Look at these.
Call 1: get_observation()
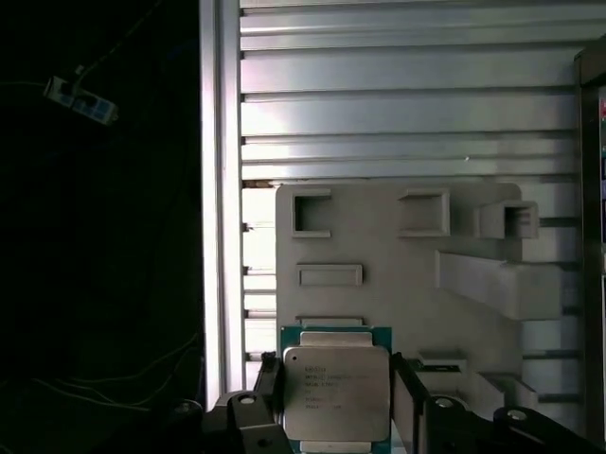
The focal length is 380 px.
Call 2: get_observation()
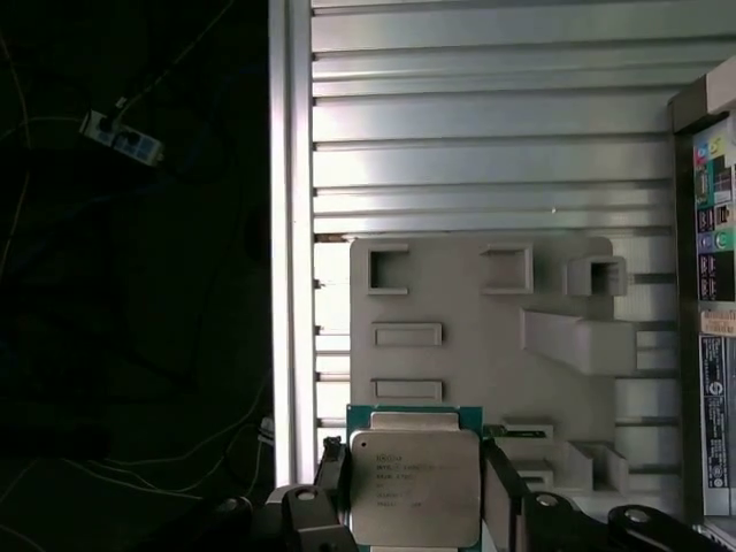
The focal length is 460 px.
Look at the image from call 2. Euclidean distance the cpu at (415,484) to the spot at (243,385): 45.4 inches.
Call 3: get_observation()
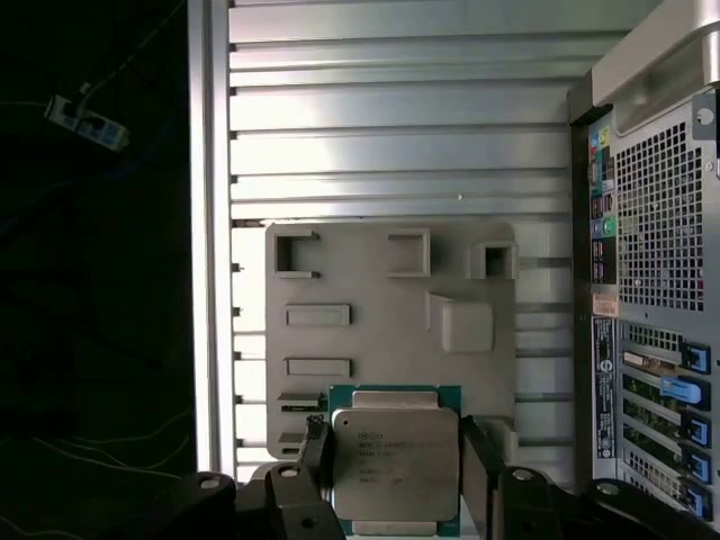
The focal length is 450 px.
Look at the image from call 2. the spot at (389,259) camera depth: 15.1 inches.
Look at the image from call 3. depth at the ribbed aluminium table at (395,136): 15.5 inches.
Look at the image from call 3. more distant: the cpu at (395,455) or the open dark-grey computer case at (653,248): The open dark-grey computer case.
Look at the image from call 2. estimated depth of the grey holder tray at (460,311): 14.9 inches.
